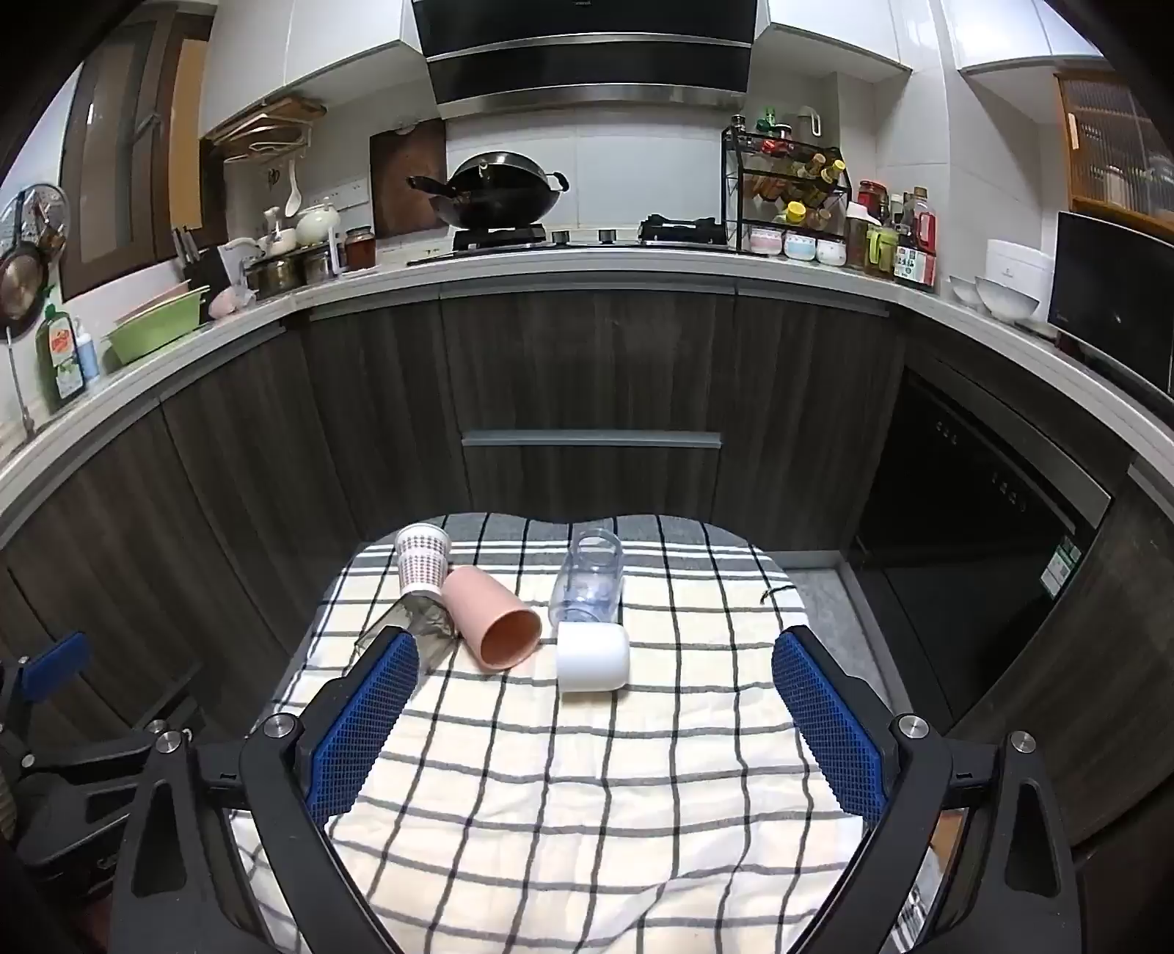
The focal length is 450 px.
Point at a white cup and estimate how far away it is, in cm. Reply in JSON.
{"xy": [593, 657], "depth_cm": 38.9}
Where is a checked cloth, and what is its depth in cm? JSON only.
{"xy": [588, 771], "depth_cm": 34.9}
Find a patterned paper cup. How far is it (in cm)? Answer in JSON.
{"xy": [423, 562], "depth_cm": 49.4}
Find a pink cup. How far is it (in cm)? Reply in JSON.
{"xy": [494, 618], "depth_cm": 40.8}
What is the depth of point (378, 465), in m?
1.07
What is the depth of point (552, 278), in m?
0.80
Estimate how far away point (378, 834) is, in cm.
27.9
